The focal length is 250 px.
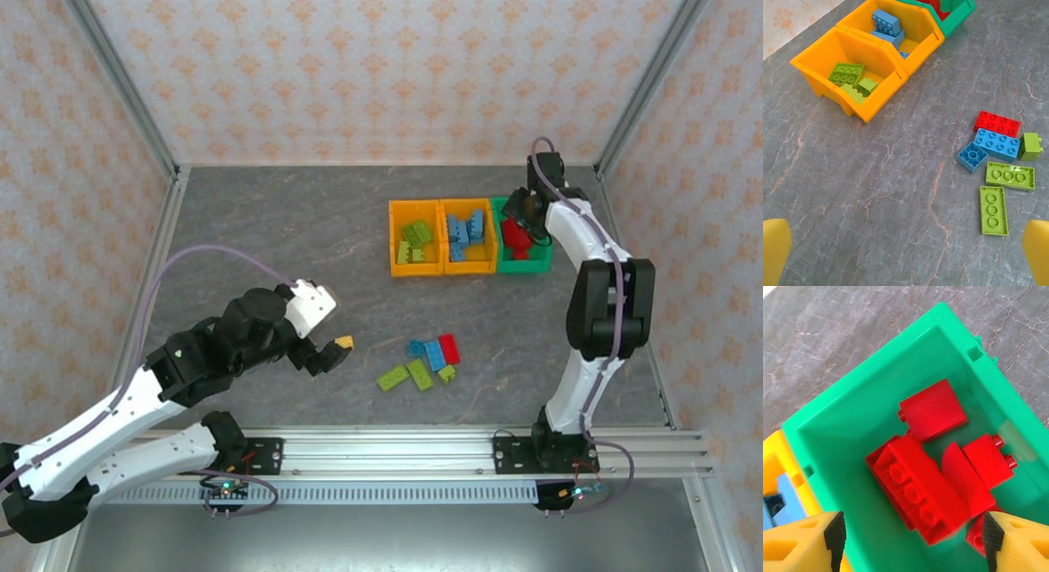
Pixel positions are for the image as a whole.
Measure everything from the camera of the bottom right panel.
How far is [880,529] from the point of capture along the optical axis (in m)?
0.16

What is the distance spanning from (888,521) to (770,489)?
104 millimetres

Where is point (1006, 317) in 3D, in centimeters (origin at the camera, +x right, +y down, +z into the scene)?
(8.1, -8.9, 19.7)

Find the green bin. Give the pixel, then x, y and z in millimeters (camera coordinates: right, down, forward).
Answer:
(830, 447), at (-51, 12, 167)

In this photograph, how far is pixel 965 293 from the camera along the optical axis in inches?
8.22

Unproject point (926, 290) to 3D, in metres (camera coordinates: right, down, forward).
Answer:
(0.018, -0.123, 0.220)

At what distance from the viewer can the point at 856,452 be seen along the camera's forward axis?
0.649ft

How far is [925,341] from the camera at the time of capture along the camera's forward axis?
0.448 feet

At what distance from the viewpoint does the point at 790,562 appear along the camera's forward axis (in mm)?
59

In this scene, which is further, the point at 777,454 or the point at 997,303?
the point at 997,303

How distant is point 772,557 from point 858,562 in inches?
2.70

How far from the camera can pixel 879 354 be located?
0.14 meters

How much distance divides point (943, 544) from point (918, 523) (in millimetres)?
54

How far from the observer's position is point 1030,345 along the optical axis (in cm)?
19.0

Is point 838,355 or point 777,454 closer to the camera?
point 777,454

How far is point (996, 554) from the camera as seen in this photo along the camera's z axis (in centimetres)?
7.9

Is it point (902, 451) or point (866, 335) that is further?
point (866, 335)

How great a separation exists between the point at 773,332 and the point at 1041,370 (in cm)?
26.2
